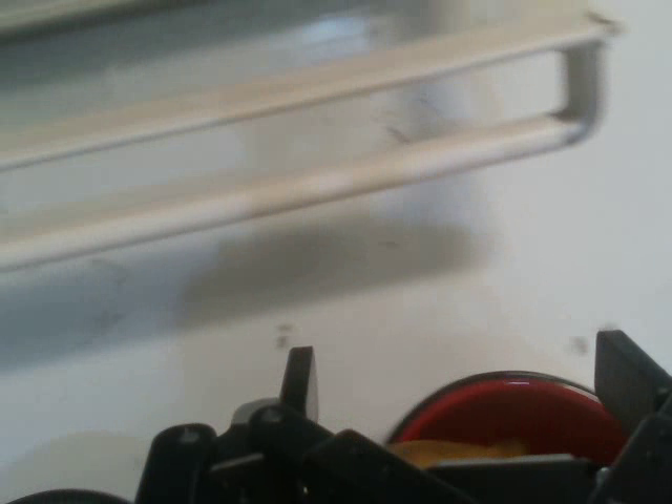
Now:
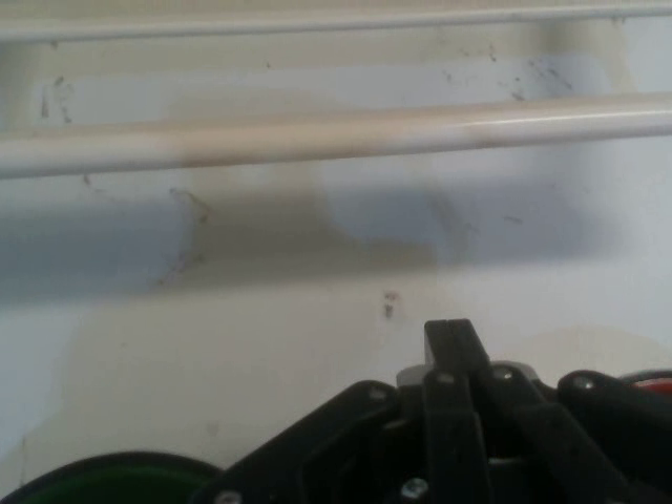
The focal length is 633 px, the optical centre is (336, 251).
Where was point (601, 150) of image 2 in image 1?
[471, 170]
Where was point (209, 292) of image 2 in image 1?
[128, 345]
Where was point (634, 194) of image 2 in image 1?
[502, 207]
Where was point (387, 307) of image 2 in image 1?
[281, 338]
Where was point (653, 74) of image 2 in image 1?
[522, 88]
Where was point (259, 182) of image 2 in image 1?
[168, 241]
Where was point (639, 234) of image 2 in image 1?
[506, 244]
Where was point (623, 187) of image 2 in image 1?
[491, 202]
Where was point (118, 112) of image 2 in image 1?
[46, 196]
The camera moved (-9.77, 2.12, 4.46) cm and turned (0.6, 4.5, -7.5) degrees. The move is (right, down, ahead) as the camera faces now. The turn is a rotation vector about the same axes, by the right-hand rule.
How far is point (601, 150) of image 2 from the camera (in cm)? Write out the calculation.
In image 1: (471, 170)
Lens distortion: small
Corrected for the turn = (471, 170) rotated by (-0.6, -4.5, 7.5) degrees = (429, 193)
Shift in x = 429 - 601 = -172 px
Pixels from centre = 429 - 336 = 93 px
Depth = (focal length × move right - pixels from centre × move ahead) / shift = (633 × (-9.77) - 93 × 4.46) / (-172) = (-6184.41 - 414.78) / (-172) = -6599.19 / (-172) = 38.4 cm
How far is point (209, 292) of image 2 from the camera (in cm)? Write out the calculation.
In image 1: (128, 345)
Lens distortion: small
Corrected for the turn = (128, 345) rotated by (-0.6, -4.5, 7.5) degrees = (60, 323)
Shift in x = 60 - 209 = -149 px
Pixels from centre = 60 - 336 = -276 px
Depth = (focal length × move right - pixels from centre × move ahead) / shift = (633 × (-9.77) - (-276) × 4.46) / (-149) = (-6184.41 - (-1230.96)) / (-149) = -4953.45 / (-149) = 33.2 cm
